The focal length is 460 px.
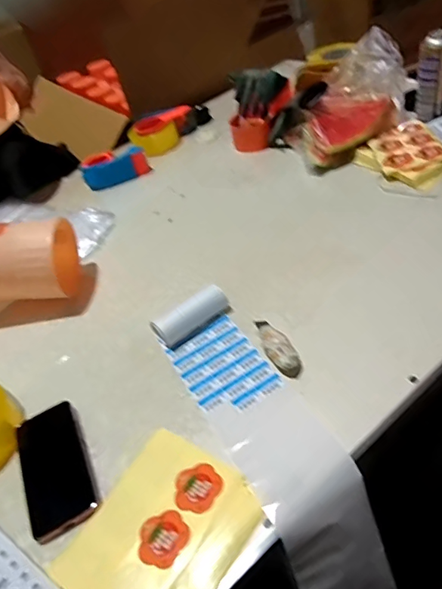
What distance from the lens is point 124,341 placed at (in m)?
0.702

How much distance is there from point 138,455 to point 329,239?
45.1cm

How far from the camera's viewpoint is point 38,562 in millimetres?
491

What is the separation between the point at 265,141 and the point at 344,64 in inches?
9.35

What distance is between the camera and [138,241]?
2.921 feet

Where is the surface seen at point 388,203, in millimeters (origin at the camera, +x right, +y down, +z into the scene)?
(296, -162, 799)

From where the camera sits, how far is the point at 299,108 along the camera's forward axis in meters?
0.930

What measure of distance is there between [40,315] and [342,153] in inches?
25.88

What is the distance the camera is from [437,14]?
1.850m

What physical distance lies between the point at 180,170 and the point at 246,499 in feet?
2.422

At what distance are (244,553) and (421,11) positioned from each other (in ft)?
6.978

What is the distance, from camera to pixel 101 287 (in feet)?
2.667

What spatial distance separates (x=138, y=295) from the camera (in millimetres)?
776

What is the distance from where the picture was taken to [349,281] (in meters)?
0.684

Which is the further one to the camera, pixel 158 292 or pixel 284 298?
pixel 158 292

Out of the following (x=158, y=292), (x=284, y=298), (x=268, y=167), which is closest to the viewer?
(x=284, y=298)

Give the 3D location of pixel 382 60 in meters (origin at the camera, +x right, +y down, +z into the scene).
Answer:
(0.339, -0.490, 0.938)

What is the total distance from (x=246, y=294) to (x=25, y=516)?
1.349ft

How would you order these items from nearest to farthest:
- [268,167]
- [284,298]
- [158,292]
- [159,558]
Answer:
[159,558] → [284,298] → [158,292] → [268,167]

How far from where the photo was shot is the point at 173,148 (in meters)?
1.166

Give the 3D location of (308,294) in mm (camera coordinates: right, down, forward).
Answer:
(132, 0, 689)

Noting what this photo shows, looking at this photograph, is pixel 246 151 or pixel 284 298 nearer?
pixel 284 298

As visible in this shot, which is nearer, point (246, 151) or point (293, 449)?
point (293, 449)
